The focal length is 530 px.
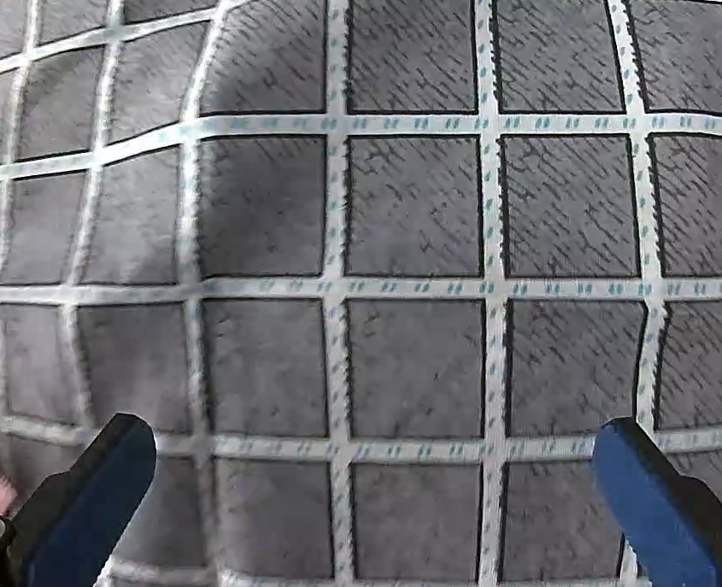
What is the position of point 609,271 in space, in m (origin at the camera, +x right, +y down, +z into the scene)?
(0.056, -0.005, 0.110)

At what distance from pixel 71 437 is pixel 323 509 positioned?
6.7 cm

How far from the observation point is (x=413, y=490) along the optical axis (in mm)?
114

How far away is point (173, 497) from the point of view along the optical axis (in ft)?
0.384

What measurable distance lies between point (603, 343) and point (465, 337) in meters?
0.032

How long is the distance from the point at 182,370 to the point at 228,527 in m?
0.040

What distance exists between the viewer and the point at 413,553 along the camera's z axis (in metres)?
0.113

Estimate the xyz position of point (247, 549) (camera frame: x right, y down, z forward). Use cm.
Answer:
(-2.8, 6.3, 11.6)

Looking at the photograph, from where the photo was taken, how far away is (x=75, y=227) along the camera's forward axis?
121 millimetres

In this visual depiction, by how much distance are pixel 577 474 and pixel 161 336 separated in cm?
10.1

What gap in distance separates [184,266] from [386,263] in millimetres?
46

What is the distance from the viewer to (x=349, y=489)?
0.115 m

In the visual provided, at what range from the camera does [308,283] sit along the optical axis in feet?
0.383

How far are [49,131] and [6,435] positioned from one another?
0.285 ft

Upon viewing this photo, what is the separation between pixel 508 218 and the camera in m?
0.113

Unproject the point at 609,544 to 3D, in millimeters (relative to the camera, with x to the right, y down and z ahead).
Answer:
(60, 62, 108)

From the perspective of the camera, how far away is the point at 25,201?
12.3cm

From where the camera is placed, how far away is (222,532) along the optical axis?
0.116 meters
